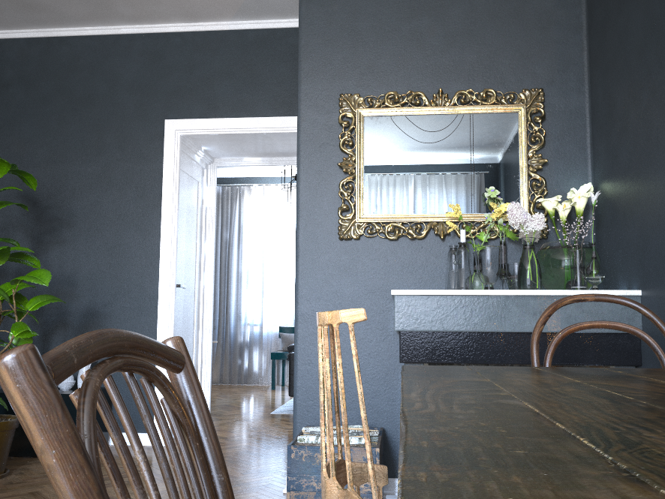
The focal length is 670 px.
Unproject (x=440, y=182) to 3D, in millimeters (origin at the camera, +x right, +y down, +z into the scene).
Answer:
(551, -340, 3382)

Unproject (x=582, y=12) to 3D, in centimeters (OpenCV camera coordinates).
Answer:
(129, -122, 343)

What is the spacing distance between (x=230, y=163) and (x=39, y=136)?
1513mm

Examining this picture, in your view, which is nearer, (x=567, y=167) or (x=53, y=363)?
(x=53, y=363)

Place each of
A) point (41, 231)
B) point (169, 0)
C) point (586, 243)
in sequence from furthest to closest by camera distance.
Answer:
point (41, 231) > point (169, 0) > point (586, 243)

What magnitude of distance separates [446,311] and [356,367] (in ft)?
5.68

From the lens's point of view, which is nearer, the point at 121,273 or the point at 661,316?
the point at 661,316

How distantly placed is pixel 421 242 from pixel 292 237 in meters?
5.97

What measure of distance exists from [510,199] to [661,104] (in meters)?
0.99

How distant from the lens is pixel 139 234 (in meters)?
4.73

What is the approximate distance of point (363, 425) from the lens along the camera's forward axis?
3.38 ft

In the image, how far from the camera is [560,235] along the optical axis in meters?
3.31

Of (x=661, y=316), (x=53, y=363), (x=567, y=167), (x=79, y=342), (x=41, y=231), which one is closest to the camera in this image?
(x=53, y=363)

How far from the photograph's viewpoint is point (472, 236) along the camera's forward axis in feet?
10.7

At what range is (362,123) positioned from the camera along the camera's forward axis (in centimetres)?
345

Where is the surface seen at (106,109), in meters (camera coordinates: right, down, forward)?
(-1.65, -1.02, 4.86)

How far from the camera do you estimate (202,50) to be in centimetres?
484

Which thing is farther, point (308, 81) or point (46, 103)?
point (46, 103)

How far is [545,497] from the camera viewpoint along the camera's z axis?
39 cm

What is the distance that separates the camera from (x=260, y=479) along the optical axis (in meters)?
3.55

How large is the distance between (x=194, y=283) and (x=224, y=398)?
8.01ft

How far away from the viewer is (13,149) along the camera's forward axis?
193 inches

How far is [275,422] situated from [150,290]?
5.58 ft
